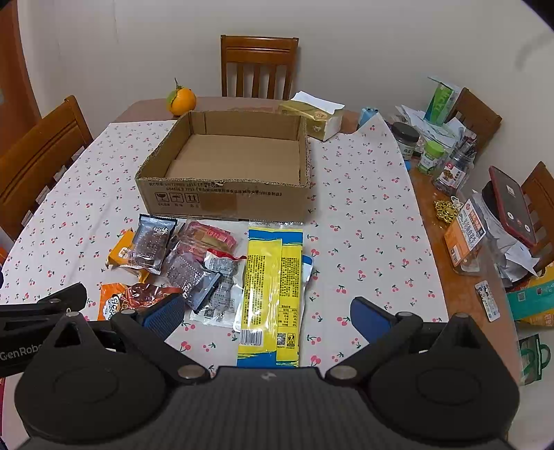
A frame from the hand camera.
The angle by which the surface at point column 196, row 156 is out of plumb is 86 degrees.
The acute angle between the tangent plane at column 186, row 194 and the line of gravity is 0 degrees.
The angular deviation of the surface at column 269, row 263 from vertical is 77 degrees.
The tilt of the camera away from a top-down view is 41 degrees.
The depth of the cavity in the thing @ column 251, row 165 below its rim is 68 millimeters.
